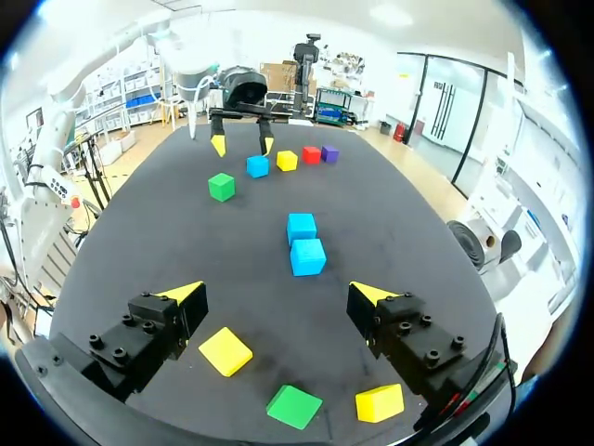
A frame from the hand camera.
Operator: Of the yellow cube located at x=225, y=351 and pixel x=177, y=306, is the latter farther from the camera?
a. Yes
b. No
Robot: b
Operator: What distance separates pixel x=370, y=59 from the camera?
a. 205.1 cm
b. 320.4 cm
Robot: b
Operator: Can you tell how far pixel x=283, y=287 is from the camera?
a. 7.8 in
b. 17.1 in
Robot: a
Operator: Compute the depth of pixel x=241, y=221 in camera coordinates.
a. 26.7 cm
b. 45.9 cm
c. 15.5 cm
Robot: a
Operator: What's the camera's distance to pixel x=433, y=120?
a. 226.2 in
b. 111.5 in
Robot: b
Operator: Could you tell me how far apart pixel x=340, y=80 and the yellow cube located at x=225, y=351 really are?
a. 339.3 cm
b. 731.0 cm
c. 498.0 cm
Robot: c
